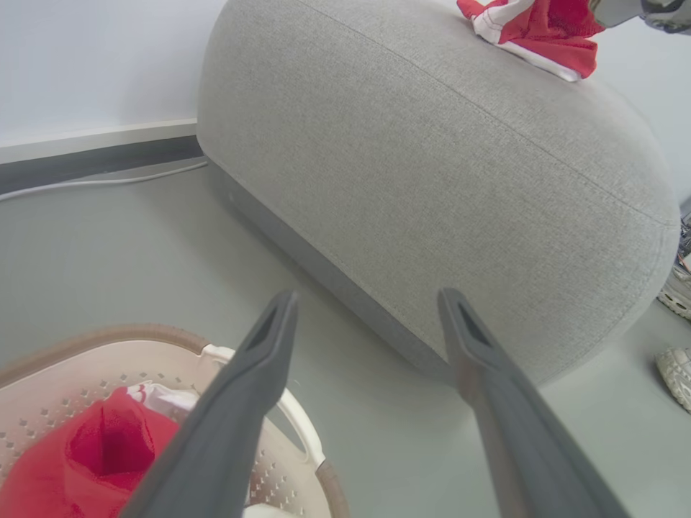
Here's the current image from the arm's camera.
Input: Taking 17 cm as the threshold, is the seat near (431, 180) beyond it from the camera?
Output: Yes.
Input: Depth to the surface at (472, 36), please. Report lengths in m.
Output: 0.366 m.
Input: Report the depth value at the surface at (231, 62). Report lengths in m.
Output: 0.418 m.
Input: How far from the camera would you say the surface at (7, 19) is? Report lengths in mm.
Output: 392 mm.
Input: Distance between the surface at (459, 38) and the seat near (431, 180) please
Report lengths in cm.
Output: 16.3 cm.
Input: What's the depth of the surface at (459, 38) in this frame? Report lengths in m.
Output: 0.351 m.
